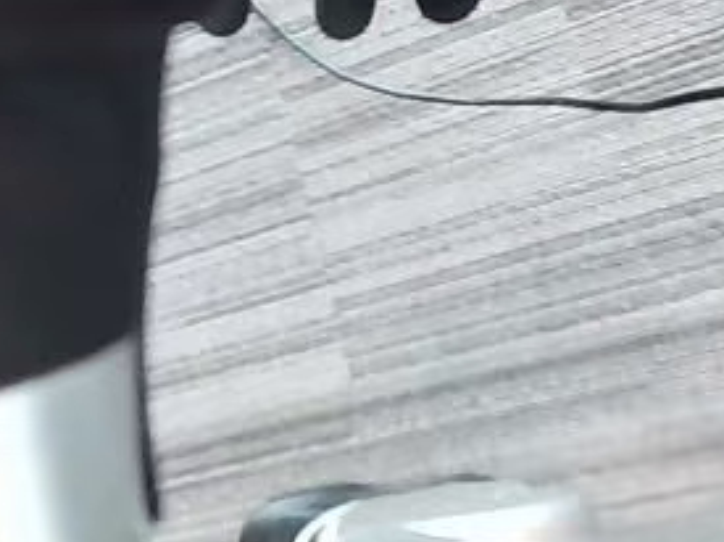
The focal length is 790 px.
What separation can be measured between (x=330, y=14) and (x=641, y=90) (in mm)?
437

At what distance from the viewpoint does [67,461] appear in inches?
1.98

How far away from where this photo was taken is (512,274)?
59.0cm

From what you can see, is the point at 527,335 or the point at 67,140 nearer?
the point at 67,140

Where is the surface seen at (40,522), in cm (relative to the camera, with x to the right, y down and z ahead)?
(-2.1, 1.7, 5.0)

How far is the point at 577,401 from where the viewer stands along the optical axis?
22.73 inches

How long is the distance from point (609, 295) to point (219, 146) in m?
0.31

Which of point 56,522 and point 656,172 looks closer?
point 56,522

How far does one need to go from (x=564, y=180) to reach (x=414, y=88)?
0.13 m

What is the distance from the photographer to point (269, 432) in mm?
606

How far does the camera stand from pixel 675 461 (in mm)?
566

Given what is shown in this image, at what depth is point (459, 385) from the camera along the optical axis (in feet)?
1.93

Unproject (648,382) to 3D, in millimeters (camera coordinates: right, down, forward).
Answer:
(185, 72, 572)

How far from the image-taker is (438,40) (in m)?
0.61

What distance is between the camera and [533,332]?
1.919 feet

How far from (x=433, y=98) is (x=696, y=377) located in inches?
10.18

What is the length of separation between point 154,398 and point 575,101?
389 millimetres

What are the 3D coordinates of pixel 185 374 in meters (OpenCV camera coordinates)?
(-0.140, 0.083, 0.620)

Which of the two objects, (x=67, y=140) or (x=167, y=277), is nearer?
(x=67, y=140)

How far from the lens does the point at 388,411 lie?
23.39 inches

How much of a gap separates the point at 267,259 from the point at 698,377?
0.30 metres
